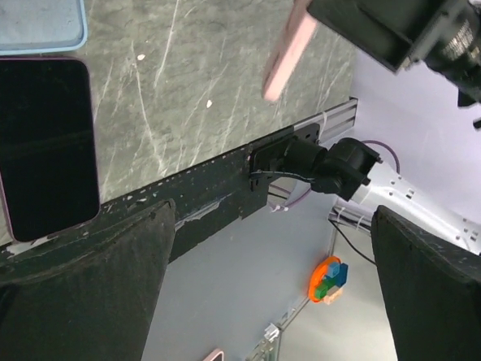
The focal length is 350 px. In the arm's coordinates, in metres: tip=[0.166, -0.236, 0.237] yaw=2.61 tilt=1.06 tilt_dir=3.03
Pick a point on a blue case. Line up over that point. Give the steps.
Blue case: at (18, 15)
Going straight down, the gripper lands at: (19, 110)
Error right in the picture ≈ 0.020 m
Error up in the picture ≈ 0.061 m
Picture right, in the arm's axes = (cos(yaw), sin(yaw)) = (cos(2.61), sin(2.61)) = (-0.862, 0.507)
Picture up, in the arm's axes = (-sin(yaw), cos(yaw)) = (-0.507, -0.862)
Move = error right · picture right + error up · picture up = 0.020 · (-0.862, 0.507) + 0.061 · (-0.507, -0.862) = (-0.048, -0.042) m
Goal = tip + move = (0.166, -0.236) + (-0.048, -0.042) = (0.118, -0.278) m
Distance to move = √((-0.048)² + (-0.042)²) = 0.064 m
Lined up before the move (within 0.02 m)? 0.064 ≥ 0.02, so no
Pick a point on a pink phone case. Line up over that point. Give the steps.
Pink phone case: at (301, 25)
Going straight down, the gripper lands at: (19, 110)
Error right in the picture ≈ 0.138 m
Error up in the picture ≈ 0.052 m
Picture right, in the arm's axes = (cos(yaw), sin(yaw)) = (cos(2.61), sin(2.61)) = (-0.862, 0.507)
Picture up, in the arm's axes = (-sin(yaw), cos(yaw)) = (-0.507, -0.862)
Move = error right · picture right + error up · picture up = 0.138 · (-0.862, 0.507) + 0.052 · (-0.507, -0.862) = (-0.145, 0.025) m
Goal = tip + move = (0.166, -0.236) + (-0.145, 0.025) = (0.021, -0.211) m
Distance to move = √((-0.145)² + 0.025²) = 0.147 m
Lined up before the move (within 0.02 m)? 0.147 ≥ 0.02, so no
